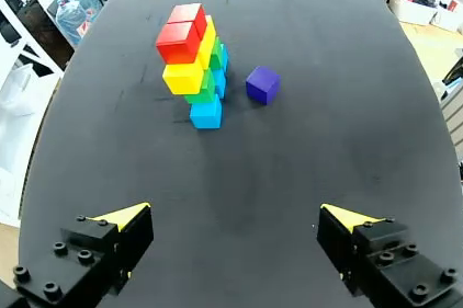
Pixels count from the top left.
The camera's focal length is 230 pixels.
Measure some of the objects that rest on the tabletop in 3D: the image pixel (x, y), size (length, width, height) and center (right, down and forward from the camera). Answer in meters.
- blue cube: [204, 115], [0.032, 0.028, 0.031], [-0.027, -0.046, 0.269] m
- purple cube: [262, 84], [0.037, 0.034, 0.030], [0.040, -0.081, 0.273] m

